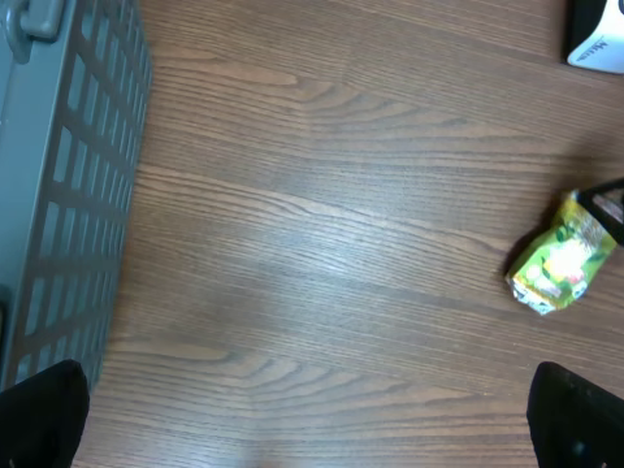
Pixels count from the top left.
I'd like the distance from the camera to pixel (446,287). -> 440 mm.
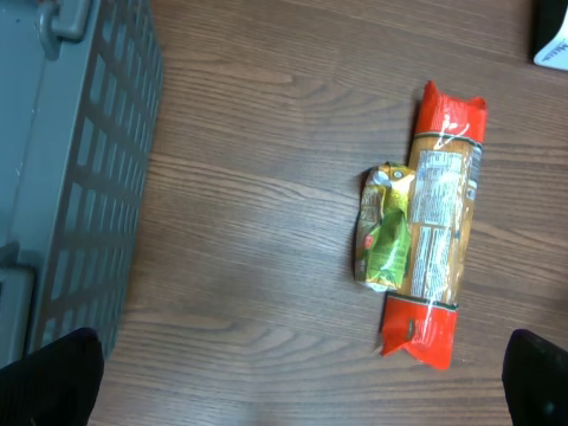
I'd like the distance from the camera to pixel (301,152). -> 439 mm.
